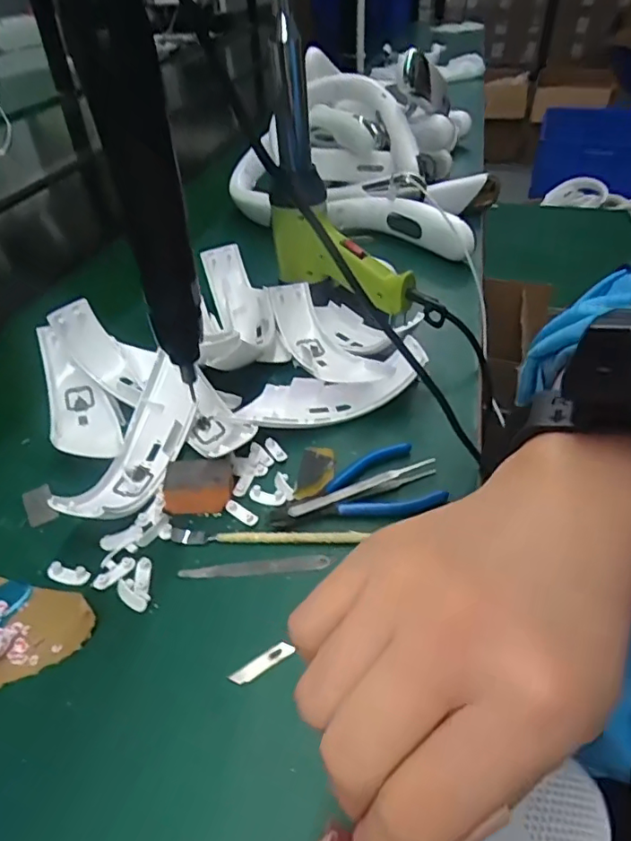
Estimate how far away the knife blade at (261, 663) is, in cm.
31.3
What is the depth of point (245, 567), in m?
0.36
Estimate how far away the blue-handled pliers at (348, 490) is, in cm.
40.2
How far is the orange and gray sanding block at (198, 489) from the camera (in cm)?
40.0
